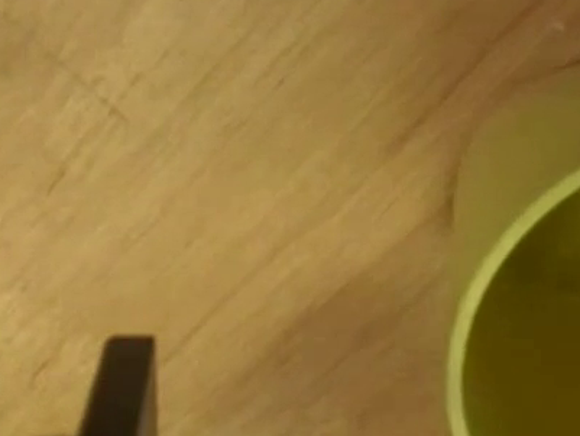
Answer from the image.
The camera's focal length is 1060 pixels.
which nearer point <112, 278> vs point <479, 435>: point <479, 435>
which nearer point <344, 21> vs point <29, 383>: point <344, 21>
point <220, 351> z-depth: 10 inches
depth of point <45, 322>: 10 inches
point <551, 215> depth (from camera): 9 inches
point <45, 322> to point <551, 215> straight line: 5 inches
